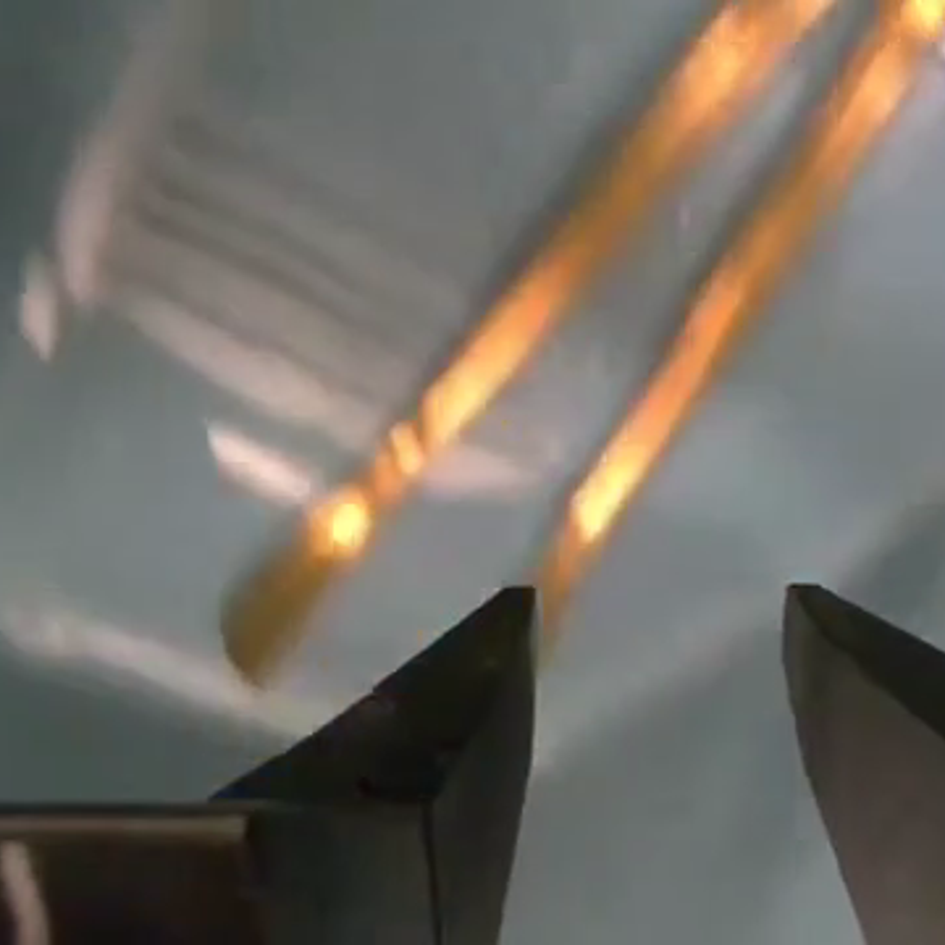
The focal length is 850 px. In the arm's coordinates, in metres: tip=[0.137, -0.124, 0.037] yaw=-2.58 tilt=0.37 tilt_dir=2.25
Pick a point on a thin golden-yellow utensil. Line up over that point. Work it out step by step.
Thin golden-yellow utensil: at (746, 40)
Going straight down, the gripper lands at: (633, 377)
Gap right in the image ~ 0.014 m
Gap up in the image ~ 0.055 m
Image right, in the arm's axes = (cos(yaw), sin(yaw)) = (cos(-2.58), sin(-2.58)) = (-0.846, -0.533)
Image up, in the arm's axes = (-sin(yaw), cos(yaw)) = (0.533, -0.846)
Move = gap right * image right + gap up * image up = 0.014 * (-0.846, -0.533) + 0.055 * (0.533, -0.846) = (0.017, -0.054) m
Goal = tip + move = (0.137, -0.124) + (0.017, -0.054) = (0.154, -0.178) m
Distance to move = sqrt(0.017**2 + (-0.054)**2) = 0.057 m
Lined up to begin with (within 0.02 m)? 0.057 >= 0.02, so no
